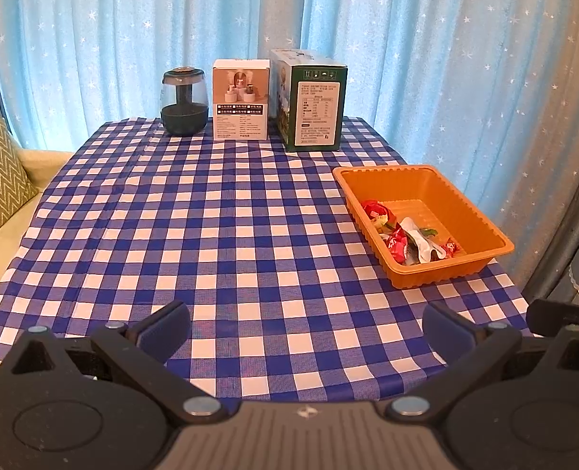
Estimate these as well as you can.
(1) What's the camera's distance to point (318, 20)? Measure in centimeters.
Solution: 94.4
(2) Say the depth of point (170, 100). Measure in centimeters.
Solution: 83.9
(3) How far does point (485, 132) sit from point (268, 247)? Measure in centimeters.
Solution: 92.2
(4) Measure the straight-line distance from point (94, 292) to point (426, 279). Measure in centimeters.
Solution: 46.6
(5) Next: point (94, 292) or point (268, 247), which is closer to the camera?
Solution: point (94, 292)
